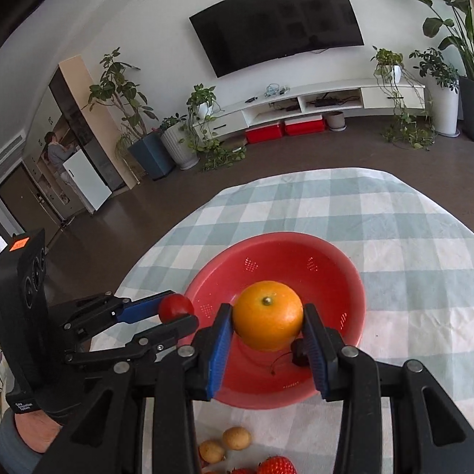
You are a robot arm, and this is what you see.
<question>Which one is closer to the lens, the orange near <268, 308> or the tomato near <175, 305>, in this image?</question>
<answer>The orange</answer>
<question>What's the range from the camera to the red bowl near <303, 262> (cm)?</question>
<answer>About 26.4 centimetres</answer>
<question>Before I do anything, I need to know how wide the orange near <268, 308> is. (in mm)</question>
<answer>About 35 millimetres</answer>
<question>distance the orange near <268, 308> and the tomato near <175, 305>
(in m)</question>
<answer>About 0.099 metres</answer>
